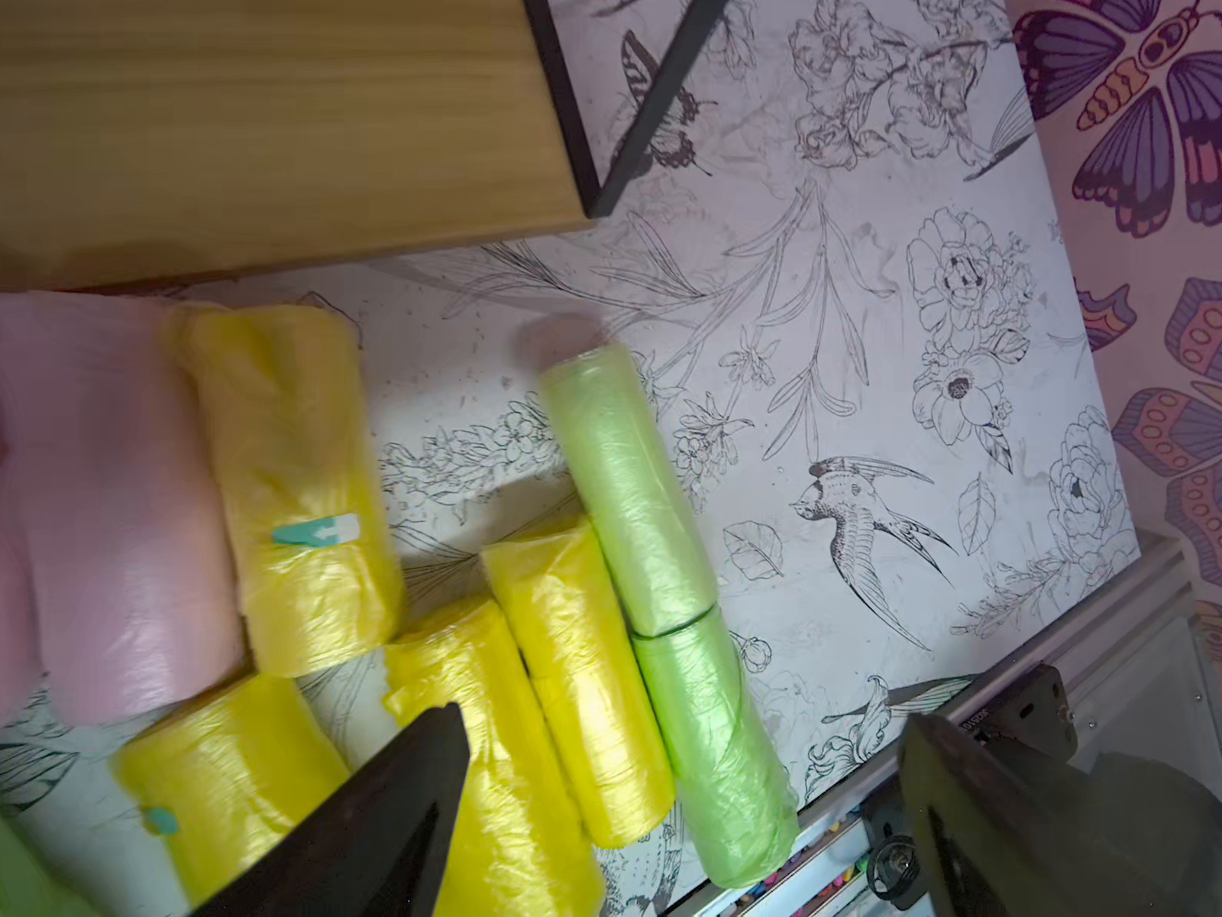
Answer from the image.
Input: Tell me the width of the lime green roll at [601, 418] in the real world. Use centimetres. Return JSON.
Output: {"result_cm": 4.6}
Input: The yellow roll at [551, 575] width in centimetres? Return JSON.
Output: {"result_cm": 4.7}
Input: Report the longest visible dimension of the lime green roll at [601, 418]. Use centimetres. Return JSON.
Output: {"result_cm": 13.2}
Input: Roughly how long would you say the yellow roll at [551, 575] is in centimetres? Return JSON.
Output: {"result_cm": 14.3}
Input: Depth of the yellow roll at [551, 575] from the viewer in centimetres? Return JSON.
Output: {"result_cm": 23.2}
